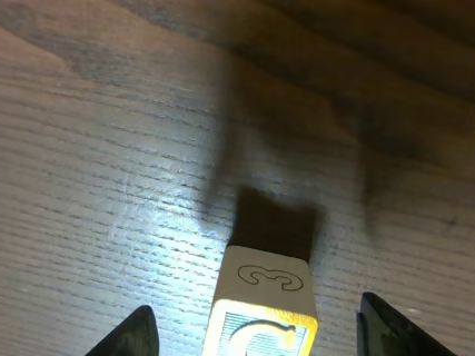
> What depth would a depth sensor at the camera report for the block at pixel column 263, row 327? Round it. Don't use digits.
ten centimetres
